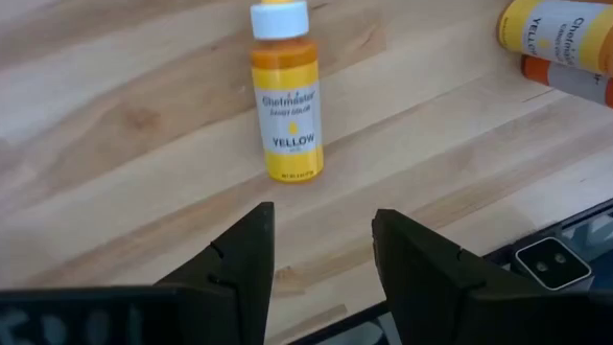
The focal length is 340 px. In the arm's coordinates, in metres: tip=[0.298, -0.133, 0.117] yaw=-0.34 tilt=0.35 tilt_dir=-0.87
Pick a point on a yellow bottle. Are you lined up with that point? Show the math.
Yellow bottle: pixel (286, 116)
Where the gripper would land: (272, 125)
Offset right in the image ≈ 0.007 m
Offset up in the image ≈ 0.005 m
Image right, in the arm's axes = (cos(yaw), sin(yaw)) = (cos(-0.34), sin(-0.34)) = (0.943, -0.333)
Image up, in the arm's axes = (-sin(yaw), cos(yaw)) = (0.333, 0.943)
Move = offset right × image right + offset up × image up = 0.007 × (0.943, -0.333) + 0.005 × (0.333, 0.943) = (0.008, 0.002) m
Target = tip + move = (0.298, -0.133) + (0.008, 0.002) = (0.306, -0.131) m
Length of the move = √(0.008² + 0.002²) = 0.008 m
Lined up (within 0.02 m)? 0.008 < 0.02, so yes
